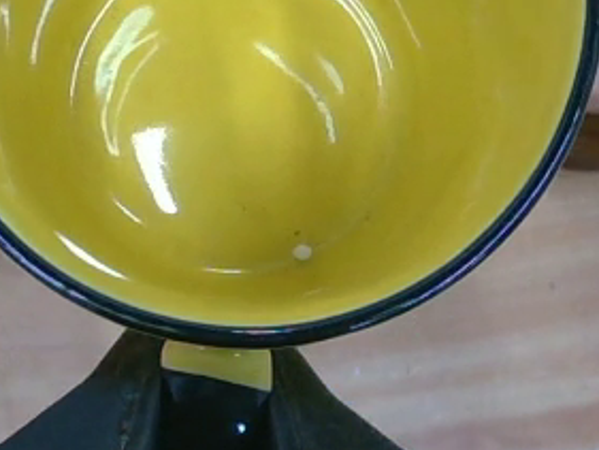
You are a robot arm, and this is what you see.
[request] How much further away from here is the point at (248, 237) than the point at (180, 404), in metres? Format: JSON
[reply] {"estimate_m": 0.031}
[request] How much further away from here is the point at (197, 47) than the point at (99, 380), in metres? Format: JSON
[reply] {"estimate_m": 0.035}
[request] How much further away from here is the point at (502, 376) than the point at (269, 13), in metres? Format: JSON
[reply] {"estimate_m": 0.143}
[request] Next, the distance between the point at (99, 380) and the point at (197, 47). Use metres. Format: JSON
[reply] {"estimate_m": 0.063}
[request] What distance separates the point at (310, 184) from the camera, in metres? Format: JSON
[reply] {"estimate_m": 0.145}
